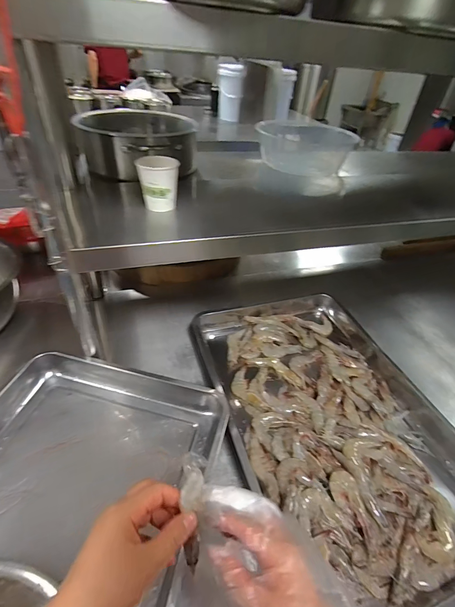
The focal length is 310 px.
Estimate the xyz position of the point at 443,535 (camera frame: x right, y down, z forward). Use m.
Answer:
(0.320, 0.343, 0.464)

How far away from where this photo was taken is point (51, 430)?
548 millimetres

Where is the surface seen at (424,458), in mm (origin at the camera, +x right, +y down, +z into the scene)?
(367, 289, 581)

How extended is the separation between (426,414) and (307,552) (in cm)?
49.3

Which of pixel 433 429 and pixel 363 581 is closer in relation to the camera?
pixel 363 581

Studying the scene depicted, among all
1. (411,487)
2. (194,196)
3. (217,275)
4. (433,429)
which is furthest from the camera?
(217,275)

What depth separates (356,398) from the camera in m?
0.630

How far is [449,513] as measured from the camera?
50.6 centimetres

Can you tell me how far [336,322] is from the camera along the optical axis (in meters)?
0.822

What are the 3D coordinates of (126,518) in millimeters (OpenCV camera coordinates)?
(-81, 171, 249)

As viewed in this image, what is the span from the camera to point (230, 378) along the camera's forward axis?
0.670 metres

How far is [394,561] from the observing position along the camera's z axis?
17.29 inches

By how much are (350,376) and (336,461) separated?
22.1 centimetres

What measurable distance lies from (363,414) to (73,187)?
757mm

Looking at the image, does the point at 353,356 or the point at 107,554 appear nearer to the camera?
the point at 107,554

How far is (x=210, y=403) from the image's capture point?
566mm

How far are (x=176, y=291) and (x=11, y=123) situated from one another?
597 millimetres

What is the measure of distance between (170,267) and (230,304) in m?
0.338

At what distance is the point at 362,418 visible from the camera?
0.605 metres

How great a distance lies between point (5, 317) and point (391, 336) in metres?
0.950

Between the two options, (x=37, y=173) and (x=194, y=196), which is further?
(x=194, y=196)

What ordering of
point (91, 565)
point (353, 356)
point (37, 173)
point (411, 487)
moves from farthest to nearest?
point (353, 356), point (411, 487), point (37, 173), point (91, 565)

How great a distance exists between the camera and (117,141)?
0.714 m
